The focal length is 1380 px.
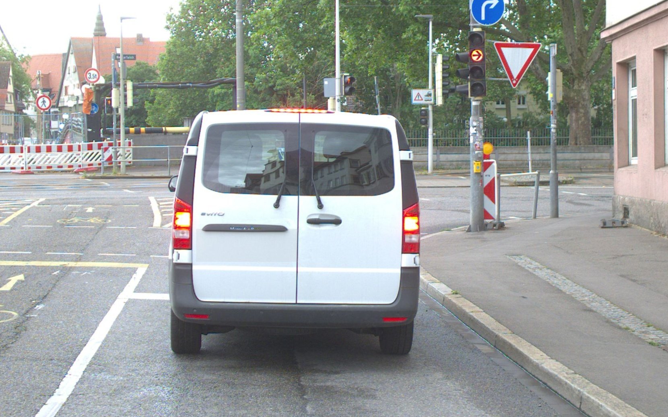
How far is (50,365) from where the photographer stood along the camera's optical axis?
10266mm

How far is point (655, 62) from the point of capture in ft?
73.1

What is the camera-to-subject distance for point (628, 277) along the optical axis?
53.7 ft

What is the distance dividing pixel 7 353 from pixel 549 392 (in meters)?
4.25

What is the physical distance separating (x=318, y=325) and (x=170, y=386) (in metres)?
1.11

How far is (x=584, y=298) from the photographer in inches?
567

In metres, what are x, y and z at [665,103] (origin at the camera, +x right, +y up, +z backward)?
(5.20, 1.64, -21.64)

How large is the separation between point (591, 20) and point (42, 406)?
157 feet

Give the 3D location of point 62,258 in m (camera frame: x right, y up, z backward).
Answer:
(-3.58, -0.66, -18.17)

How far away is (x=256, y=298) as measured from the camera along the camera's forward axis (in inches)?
382

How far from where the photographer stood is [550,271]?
17.1m

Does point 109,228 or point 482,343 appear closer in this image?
point 482,343

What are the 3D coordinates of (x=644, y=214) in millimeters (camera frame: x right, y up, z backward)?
(5199, -106, -23148)

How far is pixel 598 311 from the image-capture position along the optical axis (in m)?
13.2

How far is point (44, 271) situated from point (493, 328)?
274 inches

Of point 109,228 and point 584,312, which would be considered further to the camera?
point 109,228

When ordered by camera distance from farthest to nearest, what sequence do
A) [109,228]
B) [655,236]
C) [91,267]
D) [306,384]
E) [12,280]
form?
1. [109,228]
2. [655,236]
3. [91,267]
4. [12,280]
5. [306,384]

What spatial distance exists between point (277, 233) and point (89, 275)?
7.15m

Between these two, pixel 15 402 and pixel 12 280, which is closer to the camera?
pixel 15 402

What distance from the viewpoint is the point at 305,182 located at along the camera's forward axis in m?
9.63

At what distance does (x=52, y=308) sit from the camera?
1341 centimetres

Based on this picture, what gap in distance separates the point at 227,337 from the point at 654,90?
13.6 m

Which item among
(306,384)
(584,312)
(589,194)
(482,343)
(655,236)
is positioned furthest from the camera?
(589,194)
